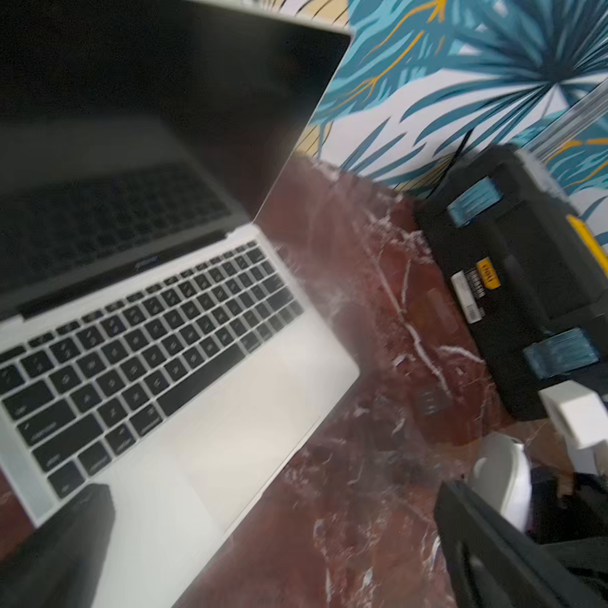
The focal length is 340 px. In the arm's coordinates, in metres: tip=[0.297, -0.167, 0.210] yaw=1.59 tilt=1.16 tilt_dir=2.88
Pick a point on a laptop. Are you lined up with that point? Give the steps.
Laptop: pixel (51, 148)
Spot straight below the gripper: (122, 527)
Error right in the image ≈ -0.097 m
Error up in the image ≈ 0.144 m
Image right, in the arm's axes = (cos(yaw), sin(yaw)) = (cos(1.59), sin(1.59)) = (-0.019, 1.000)
Image up, in the arm's axes = (-sin(yaw), cos(yaw)) = (-1.000, -0.019)
Move = error right × image right + error up × image up = -0.097 × (-0.019, 1.000) + 0.144 × (-1.000, -0.019) = (-0.142, -0.100) m
Target = tip + move = (0.297, -0.167) + (-0.142, -0.100) = (0.155, -0.267) m
Length of the move = √((-0.142)² + (-0.100)²) = 0.174 m
Lined up (within 0.02 m)? 0.174 ≥ 0.02, so no
